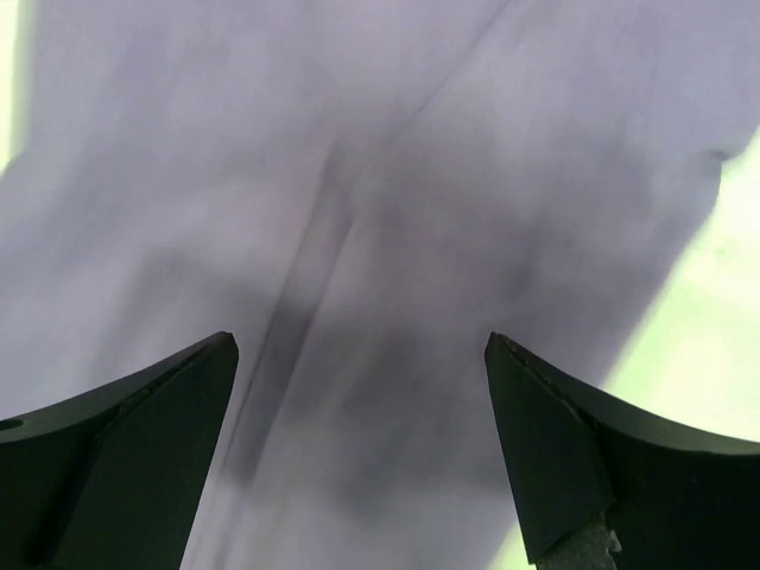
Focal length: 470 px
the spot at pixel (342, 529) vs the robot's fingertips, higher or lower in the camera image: lower
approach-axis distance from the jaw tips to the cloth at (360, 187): 5cm
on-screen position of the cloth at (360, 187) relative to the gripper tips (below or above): above
